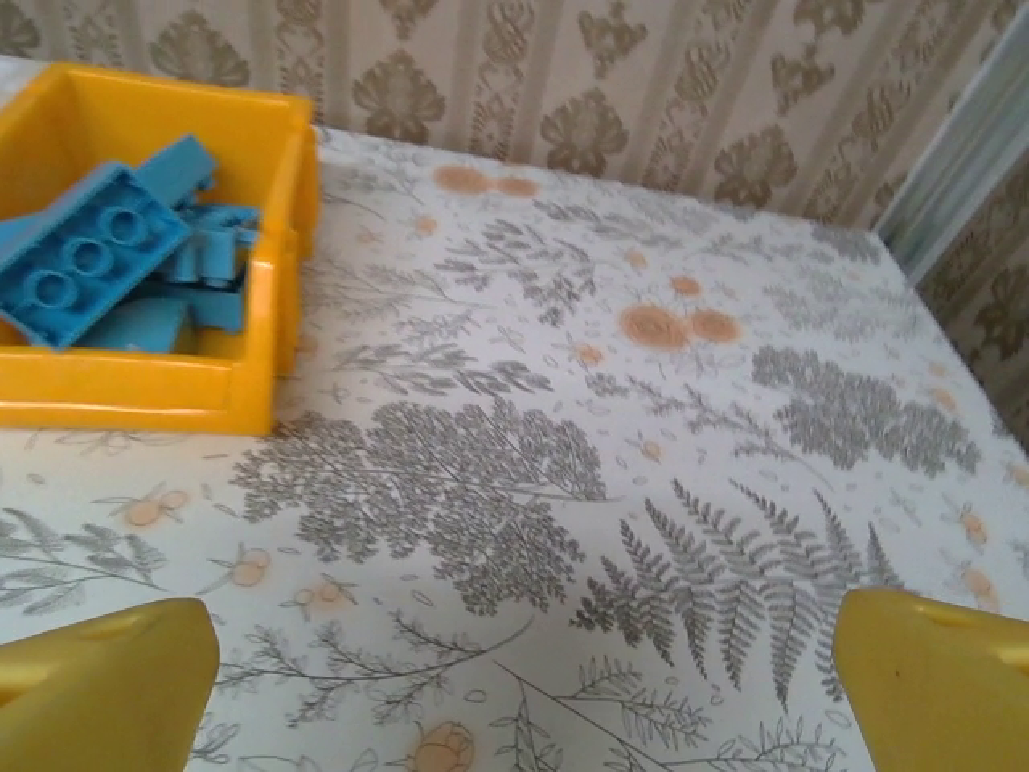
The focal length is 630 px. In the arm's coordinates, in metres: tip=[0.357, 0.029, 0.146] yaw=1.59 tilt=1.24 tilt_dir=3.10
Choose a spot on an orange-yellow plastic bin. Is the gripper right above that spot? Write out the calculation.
Orange-yellow plastic bin: pixel (76, 119)
Going straight down, the gripper lands: below the picture
Offset right in the picture ≈ -0.202 m
Offset up in the picture ≈ 0.260 m
Picture right, in the arm's axes = (cos(yaw), sin(yaw)) = (cos(1.59), sin(1.59)) = (-0.019, 1.000)
Picture up, in the arm's axes = (-sin(yaw), cos(yaw)) = (-1.000, -0.019)
Move = offset right × picture right + offset up × picture up = -0.202 × (-0.019, 1.000) + 0.260 × (-1.000, -0.019) = (-0.256, -0.207) m
New position = tip + move = (0.357, 0.029) + (-0.256, -0.207) = (0.101, -0.178) m
Distance to move = √((-0.256)² + (-0.207)²) = 0.329 m
Lined up (within 0.02 m)? 0.329 ≥ 0.02, so no
